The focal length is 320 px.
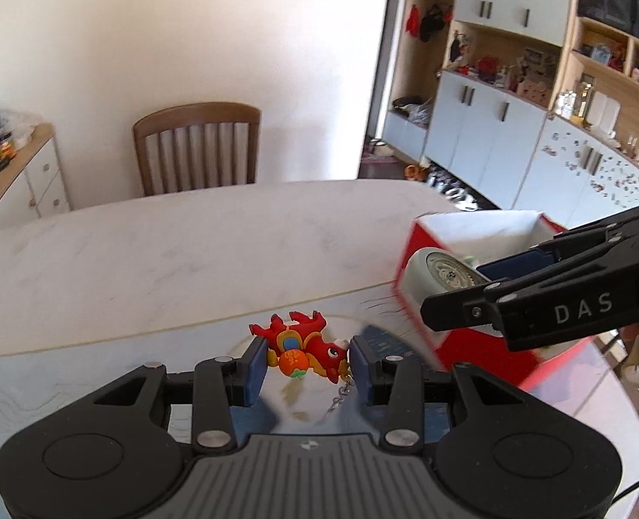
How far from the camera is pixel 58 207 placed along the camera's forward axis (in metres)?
0.832

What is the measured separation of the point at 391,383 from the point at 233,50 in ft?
3.868

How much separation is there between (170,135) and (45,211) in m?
0.500

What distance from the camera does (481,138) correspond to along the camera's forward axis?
201.8 centimetres

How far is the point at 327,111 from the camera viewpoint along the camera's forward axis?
48.63 inches

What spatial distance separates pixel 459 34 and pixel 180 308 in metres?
2.774

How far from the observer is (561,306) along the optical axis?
80 mm

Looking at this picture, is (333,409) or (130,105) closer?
(333,409)

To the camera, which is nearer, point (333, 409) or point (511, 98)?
point (333, 409)

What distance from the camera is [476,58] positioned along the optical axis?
208.7cm

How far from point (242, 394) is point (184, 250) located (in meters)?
0.367

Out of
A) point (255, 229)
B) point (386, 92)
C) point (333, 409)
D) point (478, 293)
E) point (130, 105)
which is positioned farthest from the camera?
point (386, 92)

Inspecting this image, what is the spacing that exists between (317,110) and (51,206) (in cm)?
106.2

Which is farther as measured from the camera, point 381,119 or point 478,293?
point 381,119

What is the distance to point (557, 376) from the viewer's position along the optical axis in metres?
0.318

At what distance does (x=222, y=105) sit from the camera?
97.1 cm

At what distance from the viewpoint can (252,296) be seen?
0.373m

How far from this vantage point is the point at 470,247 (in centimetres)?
41.9

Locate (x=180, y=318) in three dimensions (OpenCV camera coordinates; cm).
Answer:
(-15.4, 6.5, 32.9)

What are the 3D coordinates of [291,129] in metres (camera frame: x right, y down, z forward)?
(-0.109, -0.527, 1.227)

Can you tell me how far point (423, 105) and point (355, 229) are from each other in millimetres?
2560

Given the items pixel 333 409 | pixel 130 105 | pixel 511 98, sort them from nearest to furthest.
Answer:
pixel 333 409
pixel 130 105
pixel 511 98

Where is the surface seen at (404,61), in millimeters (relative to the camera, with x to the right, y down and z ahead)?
(821, -1894, 2578)
